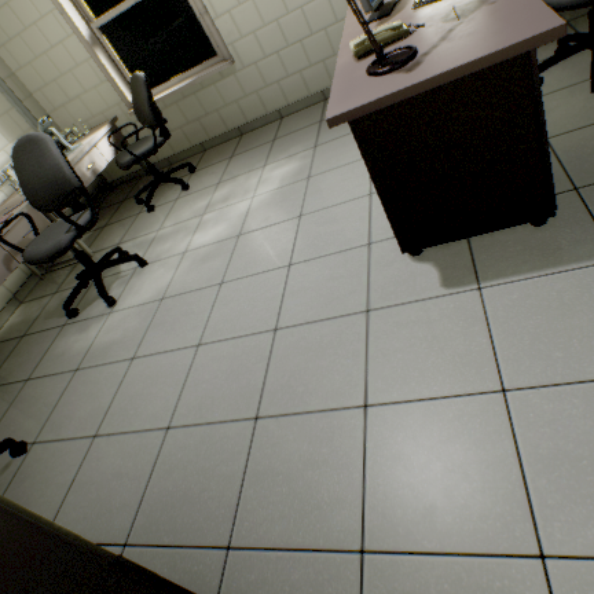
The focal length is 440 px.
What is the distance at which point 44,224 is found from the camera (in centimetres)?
374

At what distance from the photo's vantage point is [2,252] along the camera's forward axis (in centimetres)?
336

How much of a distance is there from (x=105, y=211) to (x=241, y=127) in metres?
1.88

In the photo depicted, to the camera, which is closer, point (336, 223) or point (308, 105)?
point (336, 223)

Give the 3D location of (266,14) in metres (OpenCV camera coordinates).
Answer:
(-0.29, -2.59, 3.83)

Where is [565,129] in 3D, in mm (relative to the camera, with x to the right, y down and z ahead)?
(1457, -916, 2370)

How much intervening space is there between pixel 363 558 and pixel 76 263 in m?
3.73

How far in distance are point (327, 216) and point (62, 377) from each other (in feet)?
6.73

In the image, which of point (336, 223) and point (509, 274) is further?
point (336, 223)

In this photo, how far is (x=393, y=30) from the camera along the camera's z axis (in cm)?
186

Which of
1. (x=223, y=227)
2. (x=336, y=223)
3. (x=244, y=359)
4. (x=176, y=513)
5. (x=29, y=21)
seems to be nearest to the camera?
(x=176, y=513)

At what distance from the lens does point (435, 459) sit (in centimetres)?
152

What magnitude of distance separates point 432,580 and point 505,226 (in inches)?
56.0

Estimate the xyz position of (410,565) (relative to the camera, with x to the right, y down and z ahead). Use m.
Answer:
(0.33, 0.78, 1.36)

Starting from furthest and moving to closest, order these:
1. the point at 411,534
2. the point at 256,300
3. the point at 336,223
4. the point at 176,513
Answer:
the point at 336,223
the point at 256,300
the point at 176,513
the point at 411,534

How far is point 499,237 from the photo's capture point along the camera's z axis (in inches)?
81.1

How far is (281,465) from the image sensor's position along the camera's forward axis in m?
1.77

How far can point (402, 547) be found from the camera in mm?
1396

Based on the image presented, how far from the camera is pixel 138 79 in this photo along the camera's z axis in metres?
3.86

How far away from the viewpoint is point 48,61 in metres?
4.40

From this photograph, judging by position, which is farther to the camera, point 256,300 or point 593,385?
point 256,300

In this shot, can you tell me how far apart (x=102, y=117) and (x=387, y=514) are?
4.98 metres

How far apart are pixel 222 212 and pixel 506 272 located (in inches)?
92.4
